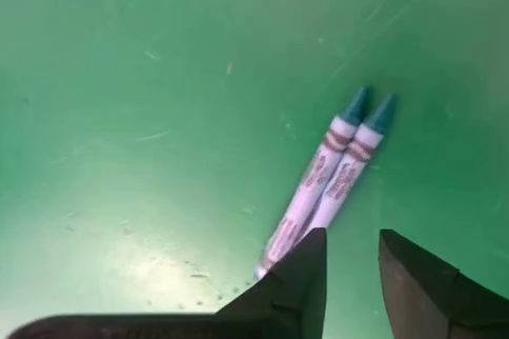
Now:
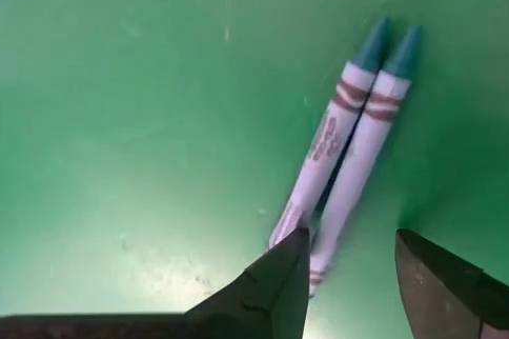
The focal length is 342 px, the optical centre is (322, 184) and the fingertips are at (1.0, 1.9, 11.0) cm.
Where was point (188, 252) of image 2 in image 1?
[181, 239]
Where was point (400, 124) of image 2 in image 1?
[373, 163]
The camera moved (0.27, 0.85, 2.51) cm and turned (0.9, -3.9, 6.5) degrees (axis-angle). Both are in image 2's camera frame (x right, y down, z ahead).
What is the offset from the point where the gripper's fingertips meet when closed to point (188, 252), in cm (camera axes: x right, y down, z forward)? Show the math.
In image 1: (181, 239)
Lens distortion: small
With the camera's turn undone = (181, 239) rotated by (-0.9, 3.9, -6.5) degrees = (214, 257)
Shift in x = 214 − 188 = 26 px
Pixels from centre = 214 − 322 = -108 px
Depth = (focal length × move right − pixels from centre × move ahead) ÷ shift = (342 × 0.27 − (-108) × 2.51) ÷ 26 = (92.34 − (-271.08)) ÷ 26 = 363.42 ÷ 26 = 14.0 cm
Right of the camera = (x − centre x) × depth ÷ focal length = (188 − 322) × 14.0 ÷ 342 = -5.5 cm
Down from the camera = (y − centre y) × depth ÷ focal length = (252 − 184) × 14.0 ÷ 342 = 2.8 cm
Offset = (right, down, depth) − fingertips = (-5.5, 2.8, 14.0) − (1.0, 1.9, 11.0) = (-6.5, 0.9, 3.0) cm
If I closed now, would that point be between the fingertips? no
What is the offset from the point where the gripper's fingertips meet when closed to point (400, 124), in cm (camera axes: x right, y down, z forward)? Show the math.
In image 1: (373, 163)
Lens distortion: small
With the camera's turn undone = (373, 163) rotated by (-0.9, 3.9, -6.5) degrees = (395, 161)
Shift in y = 161 − 124 = 37 px
Pixels from centre = 161 − 184 = -23 px
Depth = (focal length × move down − pixels from centre × move ahead) ÷ shift = (342 × 0.85 − (-23) × 2.51) ÷ 37 = (290.7 − (-57.73)) ÷ 37 = 348.43 ÷ 37 = 9.4 cm
Right of the camera = (x − centre x) × depth ÷ focal length = (400 − 322) × 9.4 ÷ 342 = 2.1 cm
Down from the camera = (y − centre y) × depth ÷ focal length = (124 − 184) × 9.4 ÷ 342 = -1.6 cm
Offset = (right, down, depth) − fingertips = (2.1, -1.6, 9.4) − (1.0, 1.9, 11.0) = (1.1, -3.5, -1.6) cm
If I closed now, would that point be between the fingertips? no
